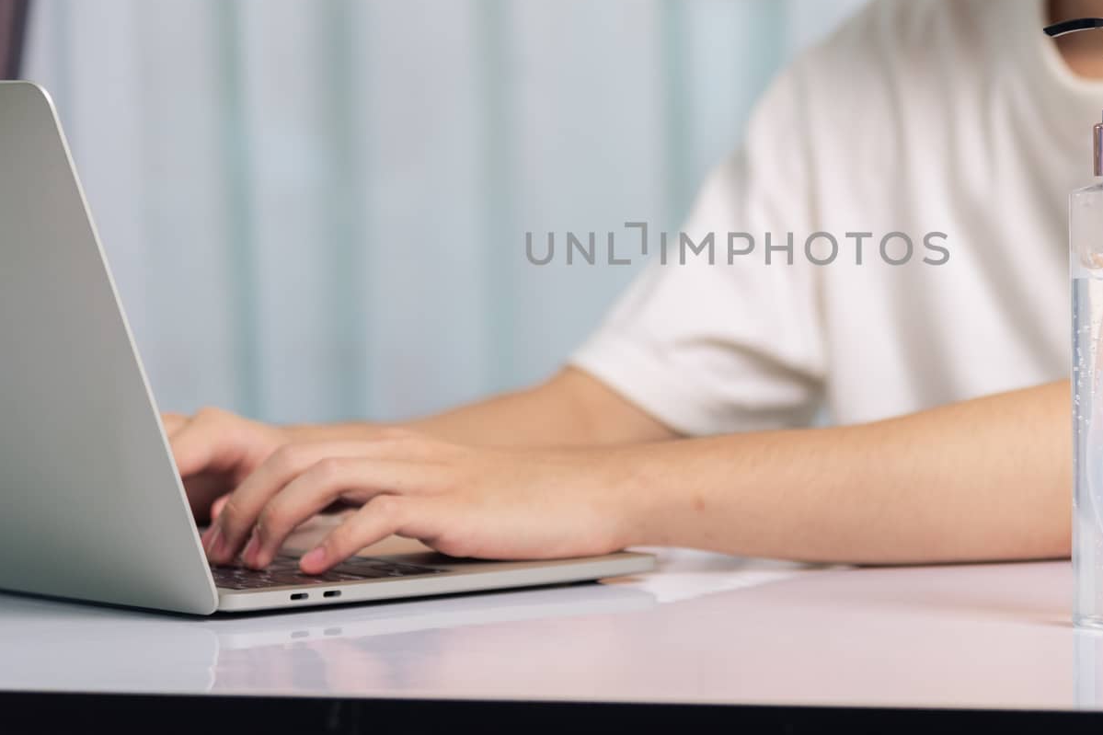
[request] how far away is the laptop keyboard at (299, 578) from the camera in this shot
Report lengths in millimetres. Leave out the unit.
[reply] 930
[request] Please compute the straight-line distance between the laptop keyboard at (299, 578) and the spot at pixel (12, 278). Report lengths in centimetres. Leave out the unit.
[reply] 17.5
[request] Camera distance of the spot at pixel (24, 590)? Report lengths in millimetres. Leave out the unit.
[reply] 934
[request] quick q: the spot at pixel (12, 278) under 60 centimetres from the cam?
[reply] No.
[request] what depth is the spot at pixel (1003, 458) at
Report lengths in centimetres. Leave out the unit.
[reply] 100.6
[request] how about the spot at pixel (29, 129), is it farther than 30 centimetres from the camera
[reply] Yes.
